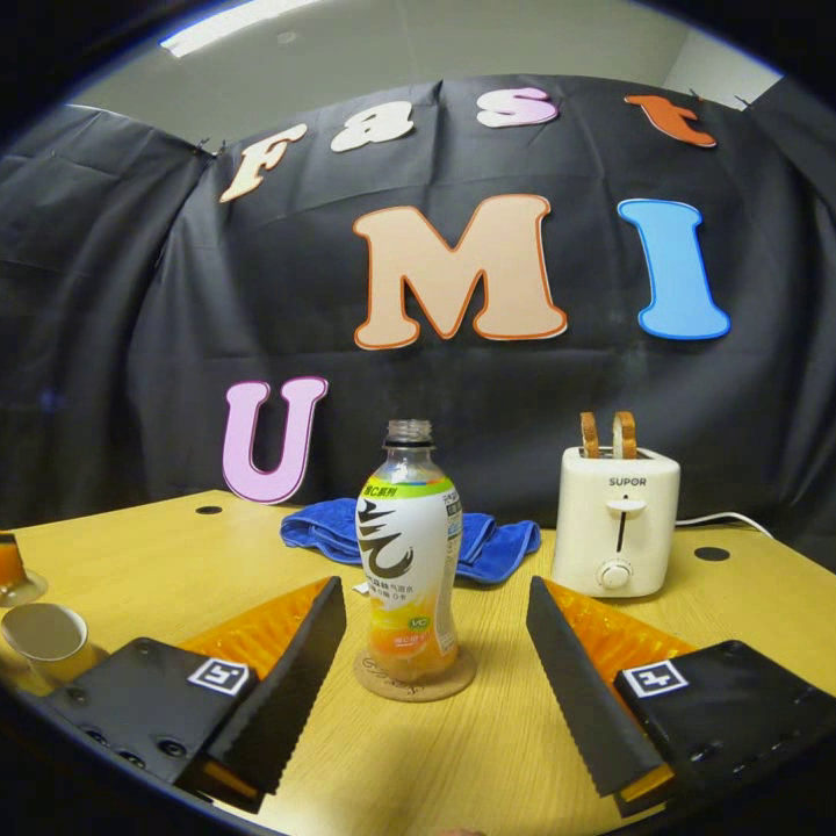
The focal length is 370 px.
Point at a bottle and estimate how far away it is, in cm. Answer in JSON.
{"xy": [410, 553], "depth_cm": 19.3}
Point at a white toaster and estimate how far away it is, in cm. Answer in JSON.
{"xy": [617, 523], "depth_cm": 32.7}
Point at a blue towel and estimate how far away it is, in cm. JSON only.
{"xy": [478, 540], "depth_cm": 47.5}
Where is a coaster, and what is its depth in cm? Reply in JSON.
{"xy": [412, 678], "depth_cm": 20.4}
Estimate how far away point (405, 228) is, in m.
0.583
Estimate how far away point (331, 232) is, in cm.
65.1
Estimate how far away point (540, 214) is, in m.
0.537
